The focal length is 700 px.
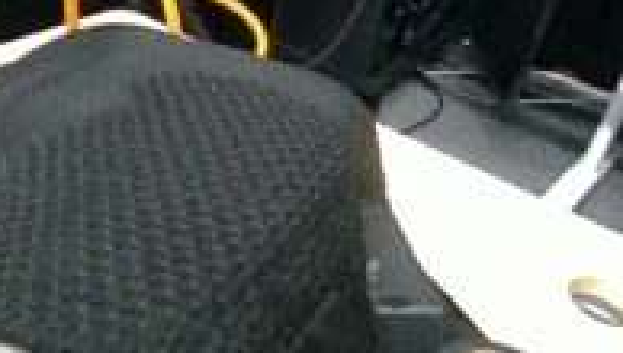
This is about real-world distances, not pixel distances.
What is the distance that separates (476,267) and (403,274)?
0.41 metres

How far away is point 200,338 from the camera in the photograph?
5.9 cm

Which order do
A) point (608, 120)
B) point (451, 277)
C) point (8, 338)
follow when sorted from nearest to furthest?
point (8, 338) → point (451, 277) → point (608, 120)

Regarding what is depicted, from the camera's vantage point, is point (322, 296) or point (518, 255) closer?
point (322, 296)

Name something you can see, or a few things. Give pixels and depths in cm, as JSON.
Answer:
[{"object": "knit", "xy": [149, 210], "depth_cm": 6.8}]

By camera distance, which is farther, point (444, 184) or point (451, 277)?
point (444, 184)

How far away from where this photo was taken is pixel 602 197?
175.5 cm

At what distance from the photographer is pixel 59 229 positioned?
0.216ft

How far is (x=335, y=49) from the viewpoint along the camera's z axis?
5.872 feet

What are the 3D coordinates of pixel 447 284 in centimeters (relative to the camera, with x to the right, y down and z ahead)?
(8.9, 7.2, 46.7)

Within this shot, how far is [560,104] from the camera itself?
2121mm

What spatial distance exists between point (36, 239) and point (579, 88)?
2.28 meters

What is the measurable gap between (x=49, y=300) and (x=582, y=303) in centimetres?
46.7

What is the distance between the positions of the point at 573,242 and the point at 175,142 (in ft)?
1.65

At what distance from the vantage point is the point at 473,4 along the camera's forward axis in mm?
2220

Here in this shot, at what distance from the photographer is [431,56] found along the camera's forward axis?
2218mm

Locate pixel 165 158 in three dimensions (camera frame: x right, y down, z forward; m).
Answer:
(-0.016, -0.002, 0.074)

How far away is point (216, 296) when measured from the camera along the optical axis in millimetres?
62
